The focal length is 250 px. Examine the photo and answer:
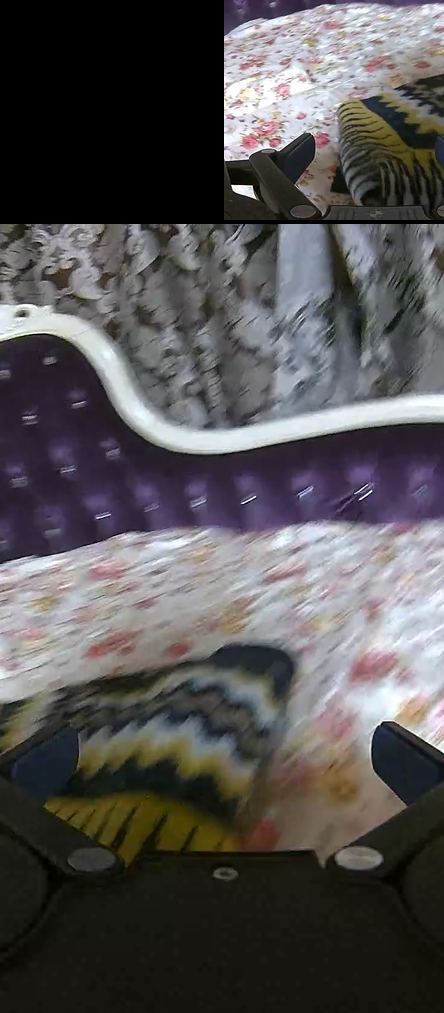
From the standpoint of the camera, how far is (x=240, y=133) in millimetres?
289

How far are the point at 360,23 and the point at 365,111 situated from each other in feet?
1.228

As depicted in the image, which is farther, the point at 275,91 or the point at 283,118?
the point at 275,91

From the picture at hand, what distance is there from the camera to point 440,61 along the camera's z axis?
35.9cm

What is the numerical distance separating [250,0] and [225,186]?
0.767 meters

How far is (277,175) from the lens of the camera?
8.6 centimetres

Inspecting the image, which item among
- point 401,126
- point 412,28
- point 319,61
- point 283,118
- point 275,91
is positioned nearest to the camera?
point 401,126

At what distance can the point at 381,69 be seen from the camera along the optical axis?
359 millimetres

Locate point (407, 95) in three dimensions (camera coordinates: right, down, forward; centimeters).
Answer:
(7.1, -1.4, 23.3)

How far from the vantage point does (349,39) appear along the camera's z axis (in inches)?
18.35

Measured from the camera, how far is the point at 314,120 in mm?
290

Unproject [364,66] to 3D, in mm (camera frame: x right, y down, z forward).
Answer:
(46, -67, 373)

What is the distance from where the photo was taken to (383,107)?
22.2cm

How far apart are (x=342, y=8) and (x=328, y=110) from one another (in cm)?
45.2

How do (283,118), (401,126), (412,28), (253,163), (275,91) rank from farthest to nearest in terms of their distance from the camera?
(412,28) > (275,91) > (283,118) > (401,126) > (253,163)

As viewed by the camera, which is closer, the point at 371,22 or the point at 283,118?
the point at 283,118

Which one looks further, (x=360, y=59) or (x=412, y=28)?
(x=412, y=28)

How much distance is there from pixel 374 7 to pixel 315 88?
0.421 metres

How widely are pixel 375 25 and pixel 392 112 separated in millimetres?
361

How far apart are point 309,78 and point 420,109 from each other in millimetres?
193

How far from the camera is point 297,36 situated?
0.516 meters

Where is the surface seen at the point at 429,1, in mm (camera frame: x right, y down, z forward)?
(279, -325, 646)

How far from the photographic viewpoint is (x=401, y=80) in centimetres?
33.0
